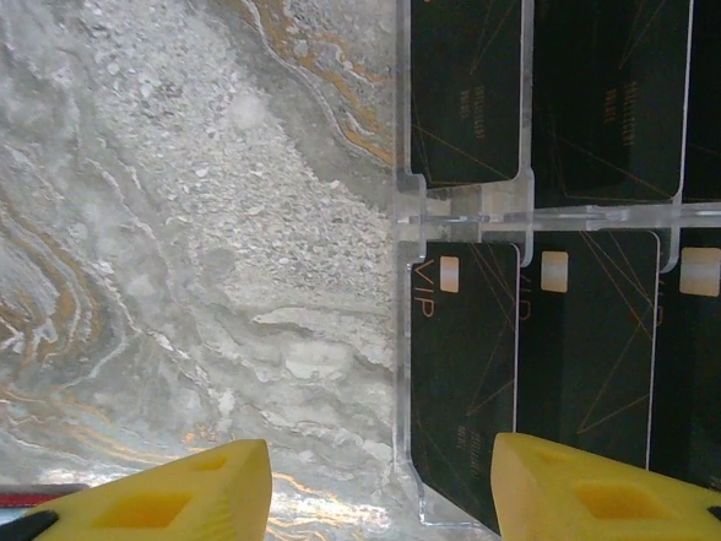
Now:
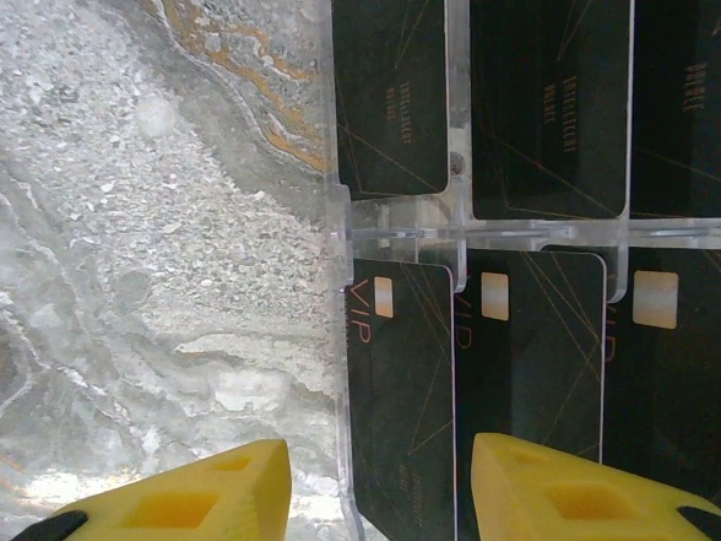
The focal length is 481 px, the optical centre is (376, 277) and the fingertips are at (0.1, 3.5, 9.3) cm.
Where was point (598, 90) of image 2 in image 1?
[657, 93]
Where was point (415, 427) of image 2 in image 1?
[475, 390]
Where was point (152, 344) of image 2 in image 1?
[233, 314]
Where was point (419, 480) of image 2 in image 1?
[478, 437]
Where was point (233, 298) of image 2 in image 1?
[307, 275]
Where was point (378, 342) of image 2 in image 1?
[440, 316]
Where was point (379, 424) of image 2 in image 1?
[438, 391]
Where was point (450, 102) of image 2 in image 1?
[523, 103]
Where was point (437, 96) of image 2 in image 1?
[510, 98]
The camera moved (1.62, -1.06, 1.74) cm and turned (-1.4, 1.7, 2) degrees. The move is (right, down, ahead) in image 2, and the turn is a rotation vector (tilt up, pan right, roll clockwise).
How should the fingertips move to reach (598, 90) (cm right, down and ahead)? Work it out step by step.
In image 1: (657, 93)
Lens distortion: small
Corrected for the turn = (657, 93) rotated by (1.4, -1.7, -2) degrees = (634, 73)
Shift in x = 634 - 598 = 36 px
Pixels from centre = 634 - 376 = 258 px
Depth = (focal length * move right - pixels from centre * move ahead) / shift = (481 * 1.62 - 258 * 1.74) / 36 = (779.22 - 448.92) / 36 = 330.3 / 36 = 9.2 cm
Right of the camera = (x - centre x) * depth / focal length = (598 - 376) * 9.2 / 481 = 4.2 cm
Down from the camera = (y - centre y) * depth / focal length = (90 - 277) * 9.2 / 481 = -3.6 cm
Offset = (right, down, depth) - fingertips = (4.2, -3.6, 9.2) - (0.1, 3.5, 9.3) = (4.1, -7.1, -0.1) cm
Would closing now pinch that exact spot? no
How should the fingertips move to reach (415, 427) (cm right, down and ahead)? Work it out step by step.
In image 1: (475, 390)
Lens distortion: small
Corrected for the turn = (475, 390) rotated by (1.4, -1.7, -2) degrees = (463, 374)
Shift in y = 374 - 427 = -53 px
Pixels from centre = 374 - 277 = 97 px
Depth = (focal length * move down - pixels from centre * move ahead) / shift = (481 * (-1.06) - 97 * 1.74) / (-53) = (-509.86 - 168.78) / (-53) = -678.64 / (-53) = 12.8 cm
Right of the camera = (x - centre x) * depth / focal length = (415 - 376) * 12.8 / 481 = 1.0 cm
Down from the camera = (y - centre y) * depth / focal length = (427 - 277) * 12.8 / 481 = 4.0 cm
Offset = (right, down, depth) - fingertips = (1.0, 4.0, 12.8) - (0.1, 3.5, 9.3) = (0.9, 0.5, 3.5) cm
Would closing now pinch that exact spot? no
